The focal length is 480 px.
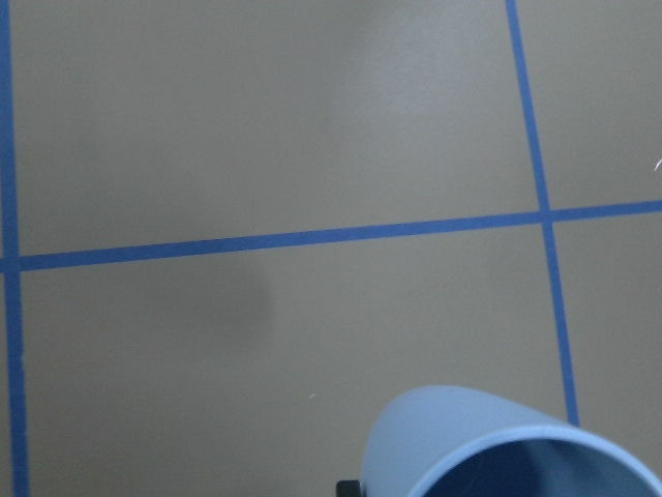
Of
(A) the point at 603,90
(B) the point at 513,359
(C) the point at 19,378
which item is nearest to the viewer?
(C) the point at 19,378

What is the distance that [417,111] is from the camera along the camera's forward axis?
37.6 cm

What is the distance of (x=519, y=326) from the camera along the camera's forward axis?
0.372 meters

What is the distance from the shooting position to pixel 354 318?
35.4 centimetres

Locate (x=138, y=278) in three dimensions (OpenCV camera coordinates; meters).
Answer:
(-0.135, 0.019, 0.335)

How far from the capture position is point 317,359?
1.139 feet

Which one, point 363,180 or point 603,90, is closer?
point 363,180

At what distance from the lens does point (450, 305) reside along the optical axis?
36.5cm

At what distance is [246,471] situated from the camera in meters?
0.334

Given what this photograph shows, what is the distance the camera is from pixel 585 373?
37.7 cm

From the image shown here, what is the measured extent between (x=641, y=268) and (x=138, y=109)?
1.351 feet

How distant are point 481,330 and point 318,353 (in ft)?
0.415

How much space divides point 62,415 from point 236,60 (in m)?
0.276

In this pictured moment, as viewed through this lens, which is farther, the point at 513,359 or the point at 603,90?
the point at 603,90

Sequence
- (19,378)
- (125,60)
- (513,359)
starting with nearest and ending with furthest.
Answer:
(19,378)
(125,60)
(513,359)

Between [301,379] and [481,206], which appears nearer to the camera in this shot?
[301,379]

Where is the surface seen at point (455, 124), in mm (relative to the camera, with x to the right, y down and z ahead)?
(98, -100, 379)

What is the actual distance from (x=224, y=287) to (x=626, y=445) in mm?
335

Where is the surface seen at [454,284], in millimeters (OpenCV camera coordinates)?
(94, 25, 367)

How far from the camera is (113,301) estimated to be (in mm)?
331

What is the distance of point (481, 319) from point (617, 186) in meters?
0.163

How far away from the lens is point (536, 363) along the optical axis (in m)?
0.371

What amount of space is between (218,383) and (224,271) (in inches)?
3.08
